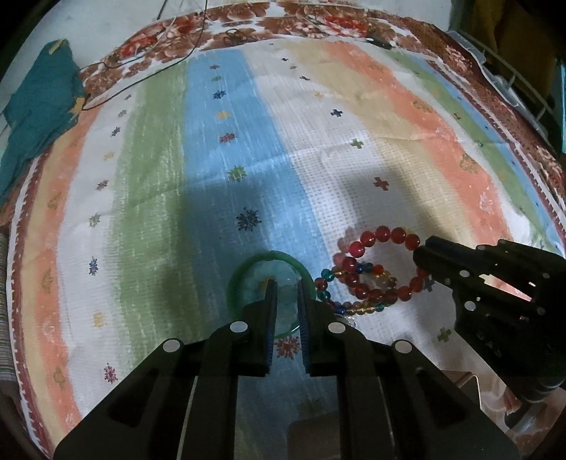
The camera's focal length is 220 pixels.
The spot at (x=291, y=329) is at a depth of 6.4 in.
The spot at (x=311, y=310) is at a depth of 3.6 in.
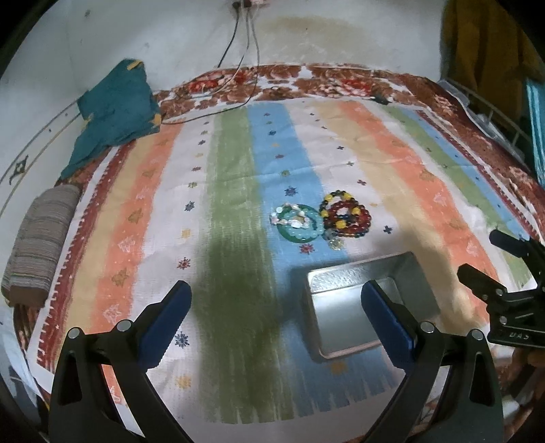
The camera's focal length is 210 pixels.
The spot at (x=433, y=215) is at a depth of 13.0 in.
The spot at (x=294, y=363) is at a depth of 7.9 in.
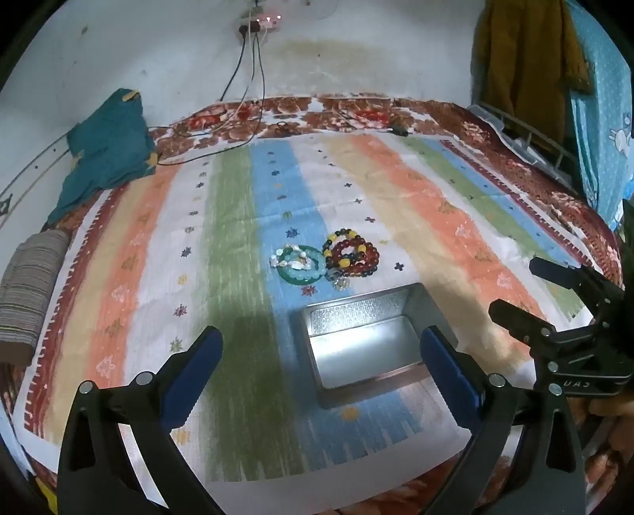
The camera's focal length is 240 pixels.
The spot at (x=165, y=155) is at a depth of 26.3 in.
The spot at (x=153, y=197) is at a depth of 19.3 in.
